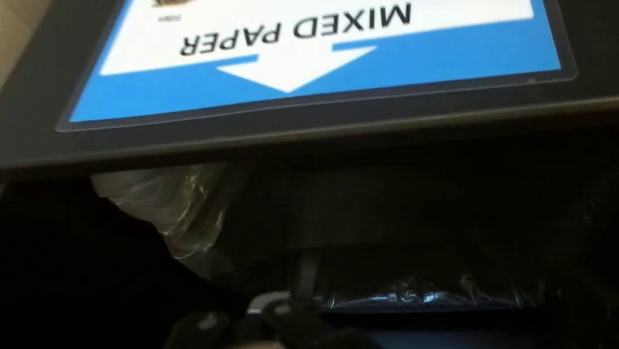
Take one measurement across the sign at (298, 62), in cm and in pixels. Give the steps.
True size ≈ 28.6 cm
Opposite edges: (93, 62), (560, 62)
Size in the image = 560 - 93 = 467 px
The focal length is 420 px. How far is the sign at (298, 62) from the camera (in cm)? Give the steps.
Depth = focal length × true size / size in the image = 420 × 28.6 / 467 = 25.7 cm
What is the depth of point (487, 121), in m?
0.21
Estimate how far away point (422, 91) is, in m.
0.22
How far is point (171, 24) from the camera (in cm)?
28.4
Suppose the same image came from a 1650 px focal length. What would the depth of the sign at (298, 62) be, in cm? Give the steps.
Depth = focal length × true size / size in the image = 1650 × 28.6 / 467 = 101.0 cm
